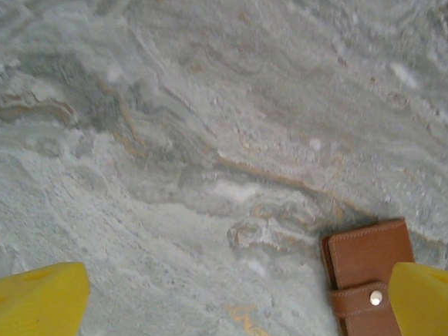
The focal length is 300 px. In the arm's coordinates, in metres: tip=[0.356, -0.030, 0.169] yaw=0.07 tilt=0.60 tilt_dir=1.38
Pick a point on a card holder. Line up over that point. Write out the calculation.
Card holder: at (362, 257)
Where the gripper would land: (205, 234)
Error right in the picture ≈ 0.125 m
Error up in the picture ≈ -0.019 m
Picture right, in the arm's axes = (cos(yaw), sin(yaw)) = (cos(0.07), sin(0.07)) = (0.998, 0.070)
Picture up, in the arm's axes = (-sin(yaw), cos(yaw)) = (-0.070, 0.998)
Move = error right × picture right + error up × picture up = 0.125 × (0.998, 0.070) + (-0.019) × (-0.070, 0.998) = (0.126, -0.010) m
New position = tip + move = (0.356, -0.030) + (0.126, -0.010) = (0.482, -0.040) m
Length of the move = √(0.126² + (-0.010)²) = 0.126 m
Lined up already (within 0.02 m)? 0.126 ≥ 0.02, so no
